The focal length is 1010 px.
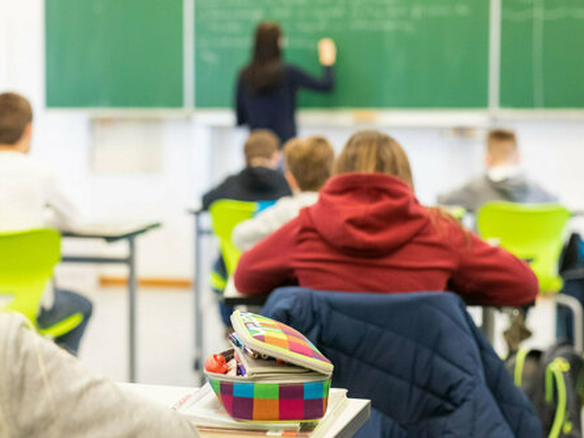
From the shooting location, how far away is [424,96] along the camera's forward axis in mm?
6267

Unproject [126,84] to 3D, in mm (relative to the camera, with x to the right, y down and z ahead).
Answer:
(-1096, -891, 6668)

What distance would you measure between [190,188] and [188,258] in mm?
487

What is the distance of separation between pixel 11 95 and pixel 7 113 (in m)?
0.10

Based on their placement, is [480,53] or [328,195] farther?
[480,53]

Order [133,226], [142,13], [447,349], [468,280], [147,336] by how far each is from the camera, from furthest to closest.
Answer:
[142,13]
[147,336]
[133,226]
[468,280]
[447,349]

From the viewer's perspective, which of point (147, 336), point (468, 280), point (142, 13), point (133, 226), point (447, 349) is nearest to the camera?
point (447, 349)

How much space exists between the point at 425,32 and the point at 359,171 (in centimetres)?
392

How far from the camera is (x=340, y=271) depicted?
7.58 feet

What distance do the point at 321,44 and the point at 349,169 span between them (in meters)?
3.89

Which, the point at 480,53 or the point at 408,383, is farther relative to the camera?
the point at 480,53

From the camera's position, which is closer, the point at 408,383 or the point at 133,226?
the point at 408,383

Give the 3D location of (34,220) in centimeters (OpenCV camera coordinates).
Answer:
(-90, 0, 353)

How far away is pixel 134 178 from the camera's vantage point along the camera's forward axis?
695cm

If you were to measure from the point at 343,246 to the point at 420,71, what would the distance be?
4134 mm

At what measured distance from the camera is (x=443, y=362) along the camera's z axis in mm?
2058

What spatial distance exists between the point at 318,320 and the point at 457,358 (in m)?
0.29

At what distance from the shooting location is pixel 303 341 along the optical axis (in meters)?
1.40

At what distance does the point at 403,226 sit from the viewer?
2.30 m

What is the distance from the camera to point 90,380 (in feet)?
3.39

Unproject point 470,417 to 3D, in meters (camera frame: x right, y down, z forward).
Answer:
(0.36, 0.40, 2.04)

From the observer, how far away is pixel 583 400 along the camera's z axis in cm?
304

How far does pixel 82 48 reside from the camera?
22.0 ft
